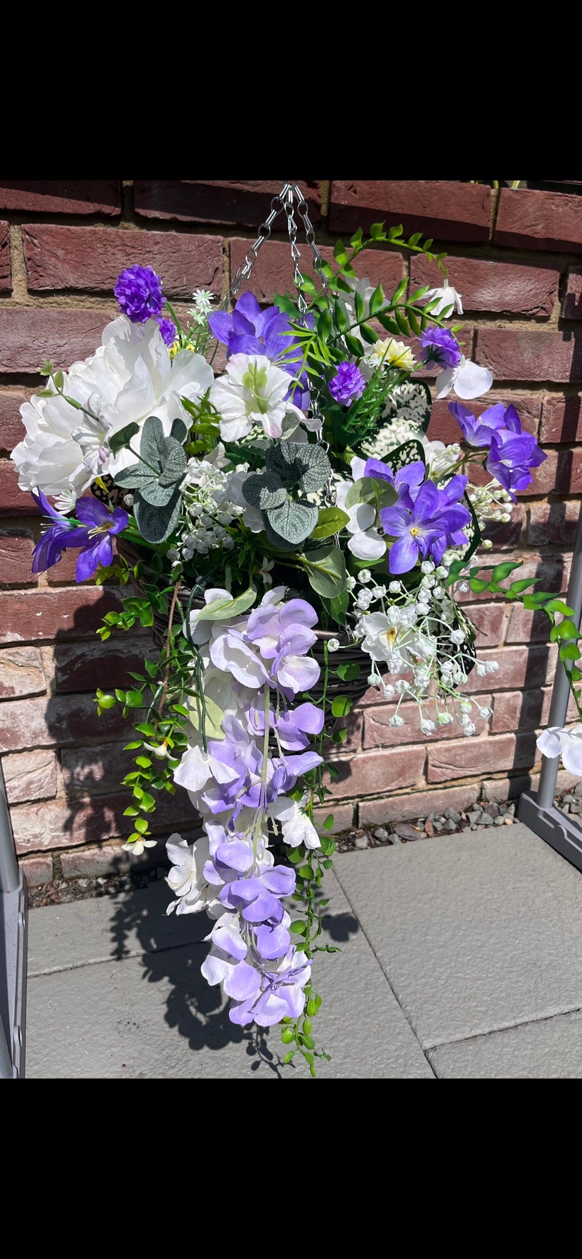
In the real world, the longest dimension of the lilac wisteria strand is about 13.3 inches.
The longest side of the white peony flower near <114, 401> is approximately 6.3 inches.
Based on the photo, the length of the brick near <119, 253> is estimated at 9.4 inches.
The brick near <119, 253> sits 39.0 inches from the camera.
